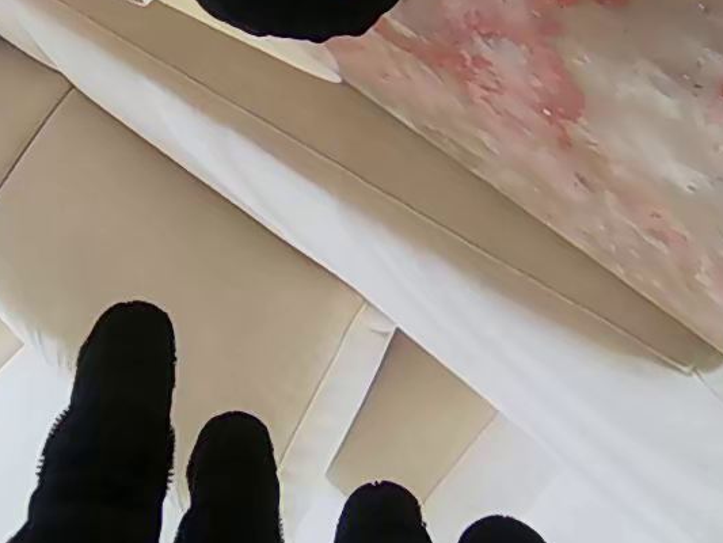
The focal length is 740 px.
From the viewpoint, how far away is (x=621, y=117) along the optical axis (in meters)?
0.385

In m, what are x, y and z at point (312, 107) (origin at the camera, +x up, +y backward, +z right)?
(0.145, -0.664, -0.046)

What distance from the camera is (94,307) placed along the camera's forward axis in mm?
616

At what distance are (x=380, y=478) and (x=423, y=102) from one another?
0.897 ft

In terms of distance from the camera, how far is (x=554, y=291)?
0.577m

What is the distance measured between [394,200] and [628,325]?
0.620 feet

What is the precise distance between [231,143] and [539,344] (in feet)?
0.982

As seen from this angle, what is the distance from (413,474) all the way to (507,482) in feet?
0.204

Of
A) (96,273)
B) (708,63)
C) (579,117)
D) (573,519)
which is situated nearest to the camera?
(708,63)

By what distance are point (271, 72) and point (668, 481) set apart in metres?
0.451

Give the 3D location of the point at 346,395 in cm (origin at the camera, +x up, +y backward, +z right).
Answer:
(-9.3, -57.1, -1.4)

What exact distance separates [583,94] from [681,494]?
279mm

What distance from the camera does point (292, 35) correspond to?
0.380 m

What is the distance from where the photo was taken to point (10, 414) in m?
0.593

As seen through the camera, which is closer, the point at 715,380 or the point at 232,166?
the point at 715,380

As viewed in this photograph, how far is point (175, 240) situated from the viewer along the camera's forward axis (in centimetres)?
63.4

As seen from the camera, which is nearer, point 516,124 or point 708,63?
point 708,63

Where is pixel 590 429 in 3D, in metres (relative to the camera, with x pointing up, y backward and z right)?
(-0.106, -0.543, 0.147)

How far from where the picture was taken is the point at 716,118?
33.5 cm

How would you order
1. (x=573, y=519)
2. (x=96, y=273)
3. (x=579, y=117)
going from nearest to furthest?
1. (x=579, y=117)
2. (x=573, y=519)
3. (x=96, y=273)

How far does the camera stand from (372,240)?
604 mm

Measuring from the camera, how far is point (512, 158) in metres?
0.528

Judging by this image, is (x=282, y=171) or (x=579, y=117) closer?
(x=579, y=117)
